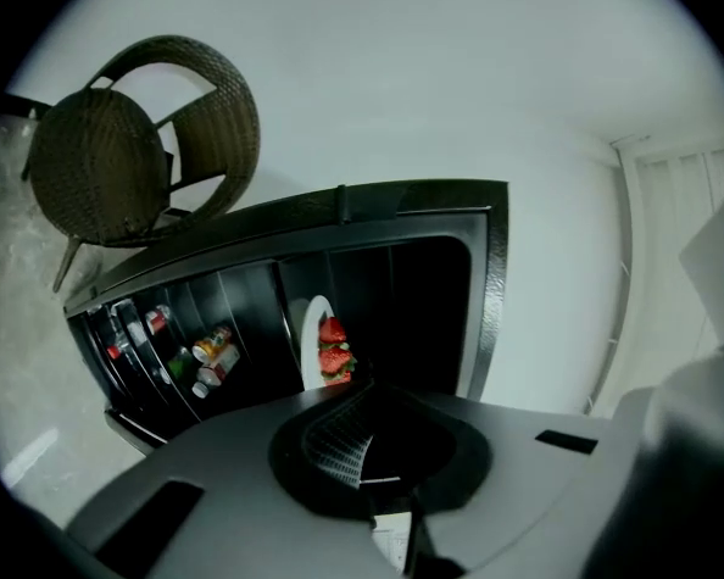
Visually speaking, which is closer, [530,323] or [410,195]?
[410,195]

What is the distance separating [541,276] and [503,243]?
0.97 meters

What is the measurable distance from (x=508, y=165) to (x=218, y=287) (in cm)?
118.4

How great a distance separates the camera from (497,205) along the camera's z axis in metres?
0.10

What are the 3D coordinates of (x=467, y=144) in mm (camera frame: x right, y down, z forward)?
(437, -616, 589)

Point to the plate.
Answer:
(311, 344)

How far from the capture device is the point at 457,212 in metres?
0.10

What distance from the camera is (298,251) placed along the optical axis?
0.11 meters

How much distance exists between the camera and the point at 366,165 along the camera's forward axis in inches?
25.25

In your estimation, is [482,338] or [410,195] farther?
[482,338]

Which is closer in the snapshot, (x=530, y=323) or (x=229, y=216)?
(x=229, y=216)

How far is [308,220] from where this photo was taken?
0.10 m

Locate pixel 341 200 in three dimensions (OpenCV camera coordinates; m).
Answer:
(-0.012, -0.051, 0.100)

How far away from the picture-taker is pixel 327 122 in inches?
23.70

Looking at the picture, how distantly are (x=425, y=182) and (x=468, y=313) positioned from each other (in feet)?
0.32

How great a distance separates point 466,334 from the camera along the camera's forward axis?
0.426 ft

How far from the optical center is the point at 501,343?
74.4 centimetres
